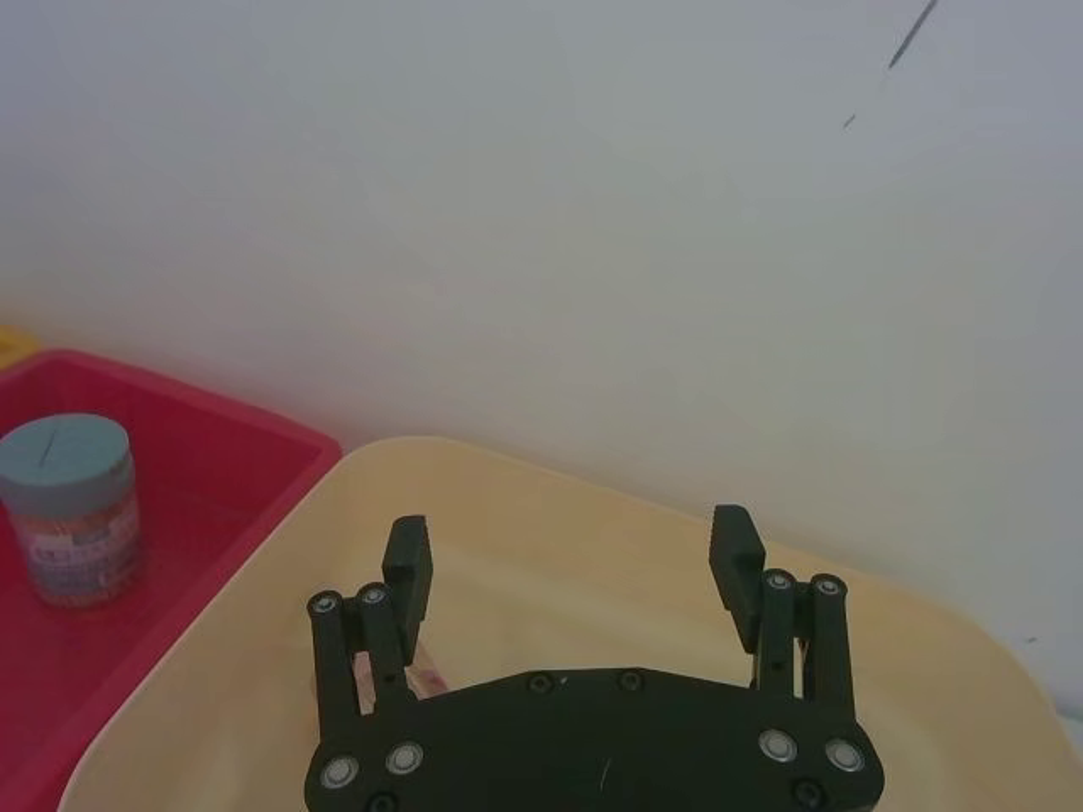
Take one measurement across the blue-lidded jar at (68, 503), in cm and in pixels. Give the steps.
Actual size ≈ 8.6 cm
Endpoints: (58, 415), (81, 604)
Size in the image = √((81 - 58)² + (604 - 415)²) = 190 px
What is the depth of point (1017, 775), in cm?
30.3
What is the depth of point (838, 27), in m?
0.247
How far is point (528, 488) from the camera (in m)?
0.358
